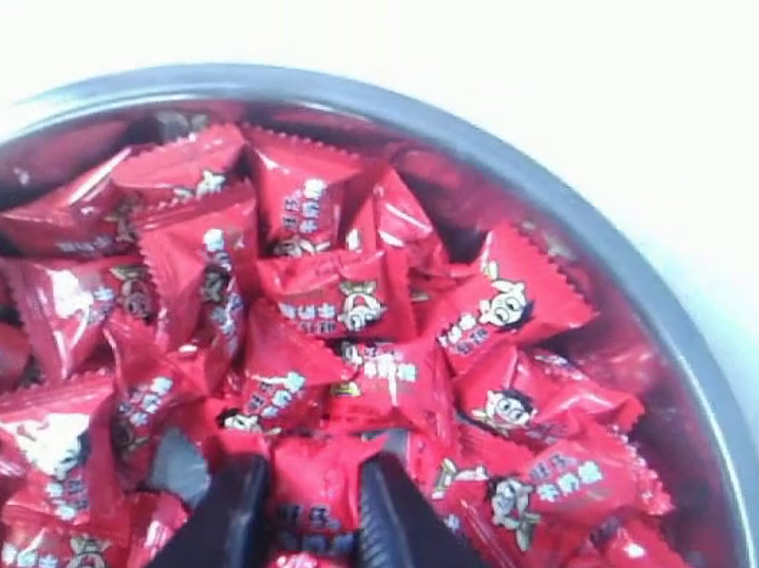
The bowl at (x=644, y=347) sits 3.3 inches from the gripper's fingertips.
